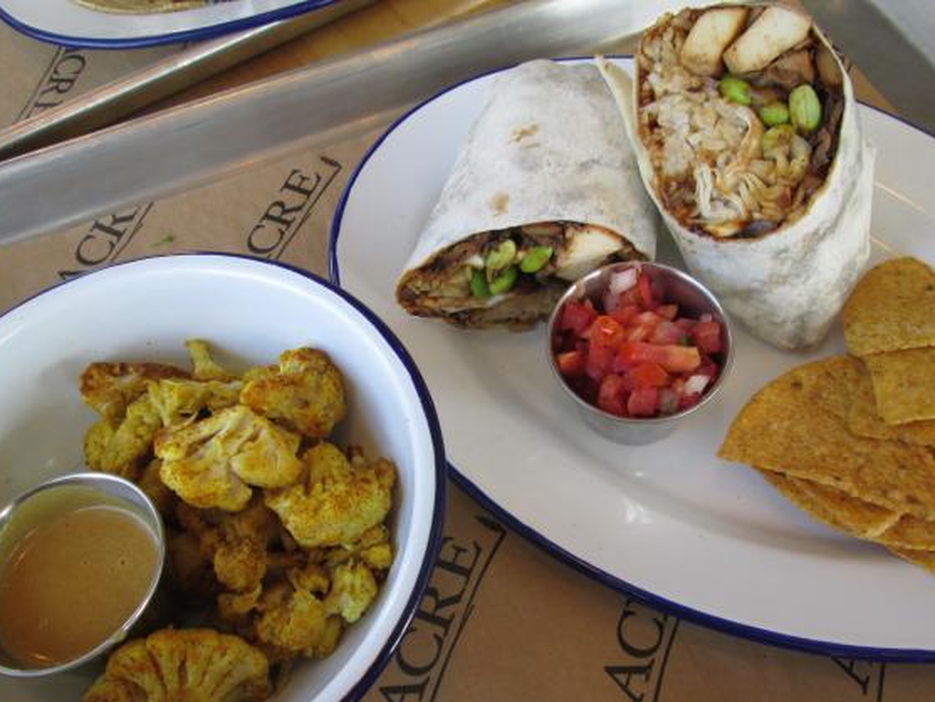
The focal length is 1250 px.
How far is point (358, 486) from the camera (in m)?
0.349
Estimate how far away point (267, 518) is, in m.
0.365
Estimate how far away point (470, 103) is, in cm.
51.7
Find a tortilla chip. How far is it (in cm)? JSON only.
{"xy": [836, 449], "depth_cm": 44.2}
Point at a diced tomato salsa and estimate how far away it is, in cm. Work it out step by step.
Location: (637, 351)
Opposite edges: (553, 340), (720, 361)
Size in pixels = √((720 − 553)² + (361 − 340)²) = 168 px
Physical size ≈ 6.0 cm
Distance = focal length × physical size ÷ size in pixels = 1250 × 6.0 ÷ 168 = 44.6 cm
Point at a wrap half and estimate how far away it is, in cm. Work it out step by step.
Location: (531, 202)
Opposite edges: (450, 319), (608, 91)
Size in pixels = √((608 − 450)² + (319 − 91)²) = 277 px
Physical size ≈ 10.4 cm
Distance = focal length × physical size ÷ size in pixels = 1250 × 10.4 ÷ 277 = 46.9 cm
